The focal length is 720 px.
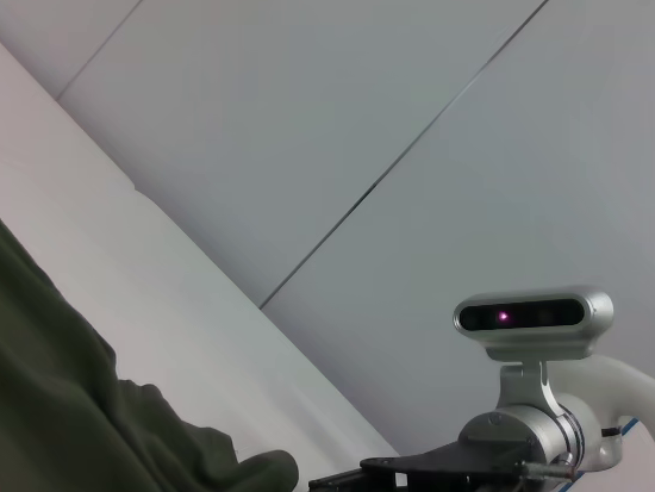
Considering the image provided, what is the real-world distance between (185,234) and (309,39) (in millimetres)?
285

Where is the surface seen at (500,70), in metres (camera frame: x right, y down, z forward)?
(0.204, -0.206, 0.856)

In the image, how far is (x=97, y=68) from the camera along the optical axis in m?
0.957

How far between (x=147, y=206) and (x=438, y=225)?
1.125 feet

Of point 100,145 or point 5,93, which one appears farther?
point 100,145

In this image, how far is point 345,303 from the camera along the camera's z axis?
0.879 m

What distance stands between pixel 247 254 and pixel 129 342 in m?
0.403

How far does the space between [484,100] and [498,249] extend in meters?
0.177

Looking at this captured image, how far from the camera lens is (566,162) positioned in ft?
2.753

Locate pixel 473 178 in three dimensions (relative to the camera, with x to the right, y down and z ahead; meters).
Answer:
(0.172, -0.080, 0.858)

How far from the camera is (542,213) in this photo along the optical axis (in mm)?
842

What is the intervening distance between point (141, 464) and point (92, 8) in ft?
2.568

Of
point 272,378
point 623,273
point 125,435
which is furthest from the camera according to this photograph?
point 623,273

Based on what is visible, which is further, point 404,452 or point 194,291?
point 404,452

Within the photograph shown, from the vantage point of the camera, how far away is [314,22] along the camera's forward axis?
90.0 cm

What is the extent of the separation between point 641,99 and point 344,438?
50.3 centimetres

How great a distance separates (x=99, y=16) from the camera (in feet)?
3.142

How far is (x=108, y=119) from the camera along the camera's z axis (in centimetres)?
95.1

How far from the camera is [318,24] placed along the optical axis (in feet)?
2.950

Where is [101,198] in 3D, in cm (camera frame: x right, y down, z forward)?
(-22.7, -4.8, 73.4)

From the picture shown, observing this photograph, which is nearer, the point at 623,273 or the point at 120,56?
the point at 623,273

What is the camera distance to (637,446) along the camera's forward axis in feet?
2.833

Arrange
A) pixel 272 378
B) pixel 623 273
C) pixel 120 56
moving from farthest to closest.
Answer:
pixel 120 56
pixel 623 273
pixel 272 378
